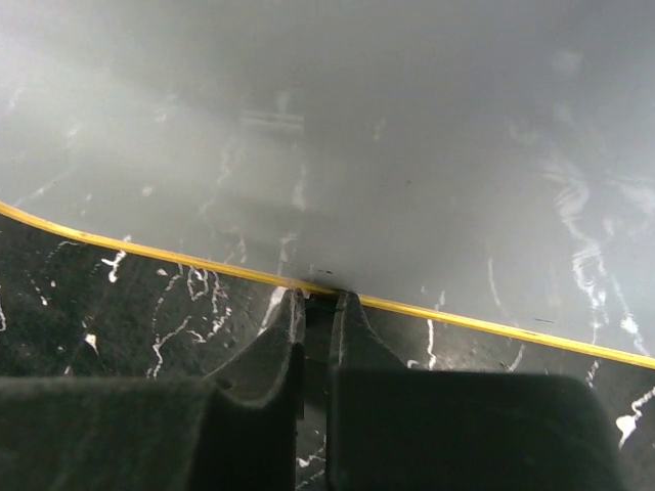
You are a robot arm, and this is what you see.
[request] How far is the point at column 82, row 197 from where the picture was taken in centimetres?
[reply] It's roughly 20 centimetres from the lens.
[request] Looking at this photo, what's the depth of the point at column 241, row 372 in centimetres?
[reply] Roughly 8 centimetres.
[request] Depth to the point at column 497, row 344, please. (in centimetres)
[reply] The depth is 17 centimetres.
